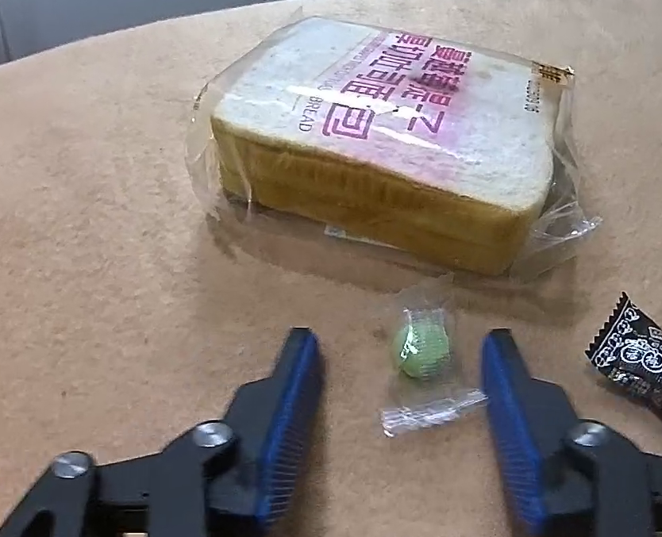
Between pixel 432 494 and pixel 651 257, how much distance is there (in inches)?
4.43

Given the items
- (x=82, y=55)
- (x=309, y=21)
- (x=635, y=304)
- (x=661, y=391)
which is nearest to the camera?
(x=661, y=391)

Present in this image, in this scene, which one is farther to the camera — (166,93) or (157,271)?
(166,93)

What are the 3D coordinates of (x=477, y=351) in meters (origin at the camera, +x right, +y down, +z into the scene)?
(0.040, 0.024, 0.130)

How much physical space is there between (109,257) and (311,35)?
0.105 meters

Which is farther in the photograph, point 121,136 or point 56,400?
point 121,136

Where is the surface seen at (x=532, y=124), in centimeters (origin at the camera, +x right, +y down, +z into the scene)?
(6.1, -4.4, 13.6)

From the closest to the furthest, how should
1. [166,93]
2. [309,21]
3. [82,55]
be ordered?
[309,21] < [166,93] < [82,55]

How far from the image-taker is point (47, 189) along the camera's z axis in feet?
0.547

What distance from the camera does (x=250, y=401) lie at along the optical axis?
0.097m

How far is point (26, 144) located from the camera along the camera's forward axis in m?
0.181

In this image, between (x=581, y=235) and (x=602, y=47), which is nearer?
(x=581, y=235)

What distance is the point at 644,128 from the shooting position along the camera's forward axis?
0.184m

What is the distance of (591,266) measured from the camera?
0.475ft

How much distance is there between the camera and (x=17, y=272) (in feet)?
0.479

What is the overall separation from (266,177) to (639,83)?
20.1 centimetres

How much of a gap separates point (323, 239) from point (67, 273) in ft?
0.285

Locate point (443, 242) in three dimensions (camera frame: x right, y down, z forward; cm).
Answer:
(3.1, -0.7, 13.3)

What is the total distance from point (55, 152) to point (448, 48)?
6.39 inches

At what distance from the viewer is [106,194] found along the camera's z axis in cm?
16.4

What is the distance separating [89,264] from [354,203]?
0.090 meters

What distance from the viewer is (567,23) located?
0.235m

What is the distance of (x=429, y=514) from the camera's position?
0.106 meters
